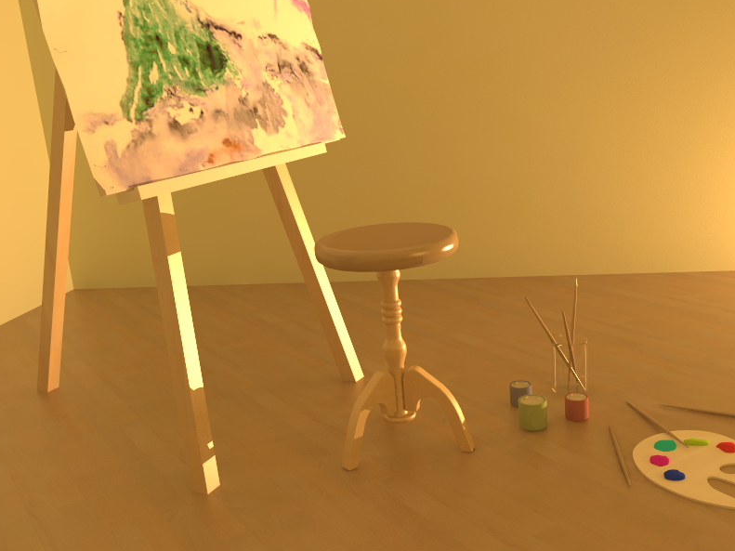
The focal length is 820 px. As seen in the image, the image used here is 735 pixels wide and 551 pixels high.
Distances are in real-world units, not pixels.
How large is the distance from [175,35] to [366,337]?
1.36m

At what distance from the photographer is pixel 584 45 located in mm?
3345

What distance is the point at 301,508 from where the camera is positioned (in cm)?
184

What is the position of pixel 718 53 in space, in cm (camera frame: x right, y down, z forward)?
(136, -86, 325)

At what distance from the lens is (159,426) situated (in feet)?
7.76

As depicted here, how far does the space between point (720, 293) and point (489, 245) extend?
959 millimetres

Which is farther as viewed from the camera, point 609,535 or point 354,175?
point 354,175

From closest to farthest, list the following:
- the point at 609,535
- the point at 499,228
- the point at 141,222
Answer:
the point at 609,535, the point at 499,228, the point at 141,222

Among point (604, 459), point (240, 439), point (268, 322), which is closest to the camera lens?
point (604, 459)

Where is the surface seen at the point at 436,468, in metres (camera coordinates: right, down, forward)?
(0.17, 0.47, 1.98)

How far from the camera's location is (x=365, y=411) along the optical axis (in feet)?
6.59

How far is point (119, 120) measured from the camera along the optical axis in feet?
5.92

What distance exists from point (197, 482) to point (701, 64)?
8.28ft

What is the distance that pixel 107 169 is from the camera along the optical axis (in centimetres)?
175

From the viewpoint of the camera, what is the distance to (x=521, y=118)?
3.47 meters

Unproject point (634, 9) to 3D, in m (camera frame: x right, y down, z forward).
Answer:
(1.04, -1.03, 3.27)

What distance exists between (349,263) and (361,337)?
3.86 ft

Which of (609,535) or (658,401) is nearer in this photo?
(609,535)

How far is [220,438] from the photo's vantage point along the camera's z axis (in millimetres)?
2252

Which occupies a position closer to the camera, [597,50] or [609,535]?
[609,535]

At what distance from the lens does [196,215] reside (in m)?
3.91

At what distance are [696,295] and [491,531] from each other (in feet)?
6.00

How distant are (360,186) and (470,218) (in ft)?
1.68
